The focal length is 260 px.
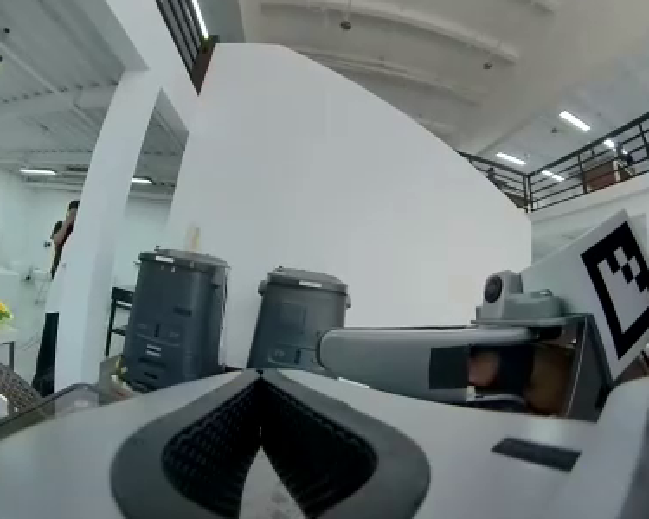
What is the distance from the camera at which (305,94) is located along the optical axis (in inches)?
97.04

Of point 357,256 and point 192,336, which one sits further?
point 357,256

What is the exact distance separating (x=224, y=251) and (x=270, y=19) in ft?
15.992

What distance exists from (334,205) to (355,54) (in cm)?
452.7

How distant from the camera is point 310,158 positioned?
94.48 inches

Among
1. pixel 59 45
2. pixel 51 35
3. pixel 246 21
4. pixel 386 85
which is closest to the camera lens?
pixel 51 35

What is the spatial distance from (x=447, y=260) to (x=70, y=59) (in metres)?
4.025

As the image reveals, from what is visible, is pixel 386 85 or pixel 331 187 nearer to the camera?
pixel 331 187

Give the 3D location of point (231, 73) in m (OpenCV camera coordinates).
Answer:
(-0.923, -2.049, 2.324)

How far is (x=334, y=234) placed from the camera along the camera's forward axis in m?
2.381

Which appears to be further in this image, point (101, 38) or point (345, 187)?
point (345, 187)

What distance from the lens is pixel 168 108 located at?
177.4cm

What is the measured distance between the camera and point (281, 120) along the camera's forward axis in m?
2.377

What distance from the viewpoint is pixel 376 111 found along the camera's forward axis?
2.628m

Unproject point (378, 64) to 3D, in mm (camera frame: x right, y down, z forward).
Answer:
(1354, -4122, 4915)

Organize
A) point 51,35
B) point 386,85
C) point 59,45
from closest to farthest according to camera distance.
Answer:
point 51,35 < point 59,45 < point 386,85

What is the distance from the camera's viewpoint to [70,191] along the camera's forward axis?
3.564 metres

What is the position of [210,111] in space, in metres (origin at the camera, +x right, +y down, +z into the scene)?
(-1.102, -1.528, 2.239)

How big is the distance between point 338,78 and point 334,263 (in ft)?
6.717

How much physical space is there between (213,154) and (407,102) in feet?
17.772

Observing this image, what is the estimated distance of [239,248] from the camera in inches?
85.48

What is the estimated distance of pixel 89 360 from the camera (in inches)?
45.52

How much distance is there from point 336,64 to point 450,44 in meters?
2.370
